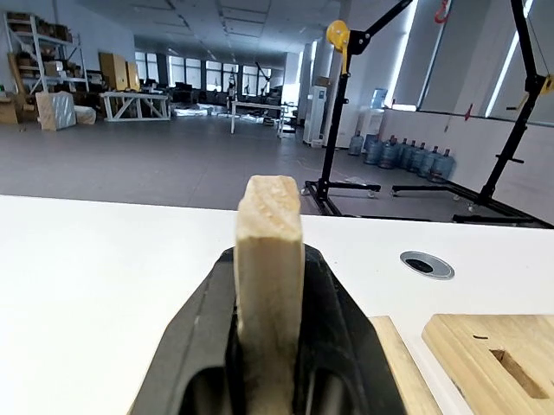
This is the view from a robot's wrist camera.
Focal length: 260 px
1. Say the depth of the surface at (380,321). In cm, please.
About 19.9 cm.
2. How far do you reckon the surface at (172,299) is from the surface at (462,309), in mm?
271 mm
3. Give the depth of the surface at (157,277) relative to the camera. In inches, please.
Maybe 9.9 in.
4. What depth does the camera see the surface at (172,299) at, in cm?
Looks like 22.8 cm.
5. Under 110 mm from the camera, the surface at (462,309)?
no
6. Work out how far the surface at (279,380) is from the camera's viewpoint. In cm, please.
The depth is 6.3 cm.
